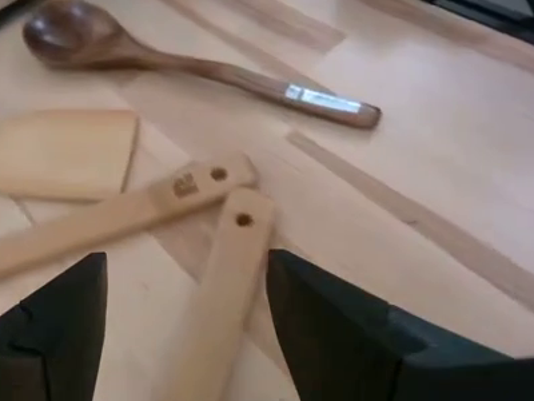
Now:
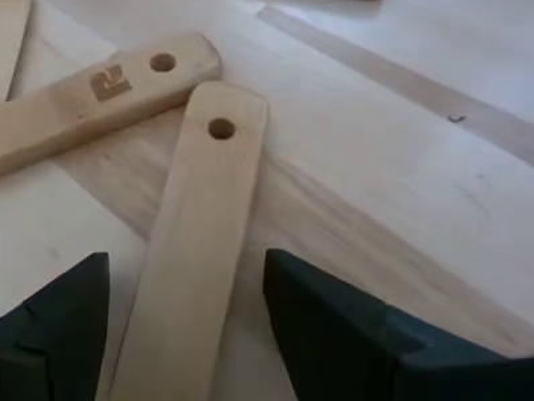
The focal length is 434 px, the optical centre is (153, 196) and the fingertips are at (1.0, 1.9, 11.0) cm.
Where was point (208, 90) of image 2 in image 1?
[238, 194]
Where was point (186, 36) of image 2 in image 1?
[234, 155]
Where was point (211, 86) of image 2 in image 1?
[240, 191]
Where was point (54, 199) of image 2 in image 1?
[147, 256]
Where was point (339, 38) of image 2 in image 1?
[341, 158]
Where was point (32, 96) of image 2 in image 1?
[137, 191]
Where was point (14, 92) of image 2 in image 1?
[125, 186]
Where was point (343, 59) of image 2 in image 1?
[341, 174]
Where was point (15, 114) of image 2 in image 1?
[126, 202]
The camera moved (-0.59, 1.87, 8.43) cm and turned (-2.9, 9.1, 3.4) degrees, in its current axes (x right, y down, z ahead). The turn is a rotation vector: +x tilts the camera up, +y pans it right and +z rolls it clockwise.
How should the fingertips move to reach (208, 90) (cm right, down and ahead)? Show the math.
Match in image 1: (238, 194)
Lens distortion: small
Without the rotation = (238, 194) rotated by (2.9, -9.1, -3.4) degrees = (167, 169)
Shift in y = 169 − 90 = 79 px
Pixels from centre = 169 − 196 = -27 px
Depth = (focal length × move down − pixels from centre × move ahead) ÷ shift = (434 × 1.87 − (-27) × 8.43) ÷ 79 = (811.58 − (-227.61)) ÷ 79 = 1039.19 ÷ 79 = 13.2 cm
Right of the camera = (x − centre x) × depth ÷ focal length = (208 − 153) × 13.2 ÷ 434 = 1.7 cm
Down from the camera = (y − centre y) × depth ÷ focal length = (90 − 196) × 13.2 ÷ 434 = -3.2 cm
Offset = (right, down, depth) − fingertips = (1.7, -3.2, 13.2) − (1.0, 1.9, 11.0) = (0.7, -5.1, 2.2) cm
Would the fingertips close on that exact spot? no
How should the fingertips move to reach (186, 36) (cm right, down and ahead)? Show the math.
Match in image 1: (234, 155)
Lens distortion: small
Without the rotation = (234, 155) rotated by (2.9, -9.1, -3.4) degrees = (161, 131)
Shift in y = 131 − 36 = 95 px
Pixels from centre = 131 − 196 = -65 px
Depth = (focal length × move down − pixels from centre × move ahead) ÷ shift = (434 × 1.87 − (-65) × 8.43) ÷ 95 = (811.58 − (-547.95)) ÷ 95 = 1359.53 ÷ 95 = 14.3 cm
Right of the camera = (x − centre x) × depth ÷ focal length = (186 − 153) × 14.3 ÷ 434 = 1.1 cm
Down from the camera = (y − centre y) × depth ÷ focal length = (36 − 196) × 14.3 ÷ 434 = -5.3 cm
Offset = (right, down, depth) − fingertips = (1.1, -5.3, 14.3) − (1.0, 1.9, 11.0) = (0.1, -7.2, 3.3) cm
Would the fingertips close on that exact spot? no
